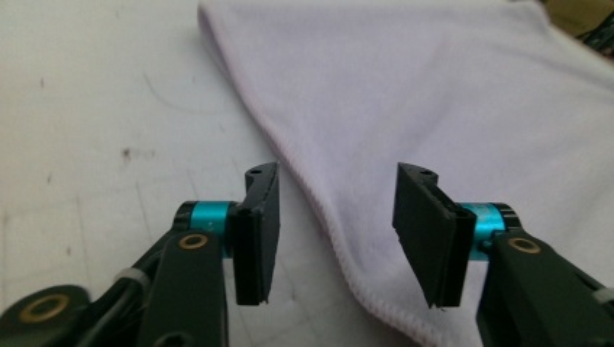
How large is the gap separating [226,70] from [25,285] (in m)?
0.133

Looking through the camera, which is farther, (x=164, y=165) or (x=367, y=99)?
(x=367, y=99)

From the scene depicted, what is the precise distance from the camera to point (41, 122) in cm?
12.9

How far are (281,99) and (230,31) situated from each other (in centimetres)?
7.1

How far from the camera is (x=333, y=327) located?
0.351 ft

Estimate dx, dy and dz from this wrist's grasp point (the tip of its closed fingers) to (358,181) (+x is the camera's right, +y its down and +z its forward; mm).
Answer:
(15, -4, 38)

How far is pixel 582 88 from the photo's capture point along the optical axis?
296 mm

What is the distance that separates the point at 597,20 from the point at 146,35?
2917mm

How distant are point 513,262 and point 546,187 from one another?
16.1 cm

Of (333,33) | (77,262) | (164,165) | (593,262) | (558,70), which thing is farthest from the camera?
(558,70)

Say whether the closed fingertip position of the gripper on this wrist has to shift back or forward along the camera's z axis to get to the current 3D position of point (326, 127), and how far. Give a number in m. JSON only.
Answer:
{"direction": "forward", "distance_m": 0.057}

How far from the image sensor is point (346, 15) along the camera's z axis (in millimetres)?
267

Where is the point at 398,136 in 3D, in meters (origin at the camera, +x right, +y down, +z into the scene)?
(0.053, -0.021, 0.181)

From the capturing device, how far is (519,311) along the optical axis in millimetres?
56

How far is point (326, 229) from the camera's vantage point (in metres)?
0.125

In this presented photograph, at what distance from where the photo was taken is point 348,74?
0.687 ft

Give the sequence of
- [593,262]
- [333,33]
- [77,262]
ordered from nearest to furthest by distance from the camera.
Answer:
1. [77,262]
2. [593,262]
3. [333,33]

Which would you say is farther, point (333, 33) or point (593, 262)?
point (333, 33)

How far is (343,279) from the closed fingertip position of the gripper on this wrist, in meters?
0.032

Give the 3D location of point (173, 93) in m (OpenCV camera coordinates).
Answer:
(-0.068, -0.041, 0.158)

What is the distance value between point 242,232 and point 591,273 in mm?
171

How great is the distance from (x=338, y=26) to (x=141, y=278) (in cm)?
23.9

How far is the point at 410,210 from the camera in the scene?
9.1cm

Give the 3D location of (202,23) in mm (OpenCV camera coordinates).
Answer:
(-67, -95, 199)

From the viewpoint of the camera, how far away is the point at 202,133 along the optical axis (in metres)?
0.146

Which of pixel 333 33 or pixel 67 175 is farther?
pixel 333 33

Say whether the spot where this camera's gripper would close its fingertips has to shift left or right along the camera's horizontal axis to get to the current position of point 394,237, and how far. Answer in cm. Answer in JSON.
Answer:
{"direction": "right", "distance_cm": 2.7}
